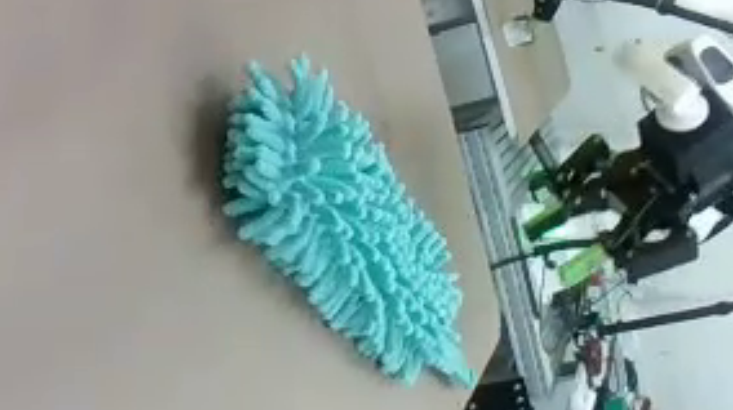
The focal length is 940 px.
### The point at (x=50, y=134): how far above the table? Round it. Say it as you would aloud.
zero inches

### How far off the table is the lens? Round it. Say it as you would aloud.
ten inches

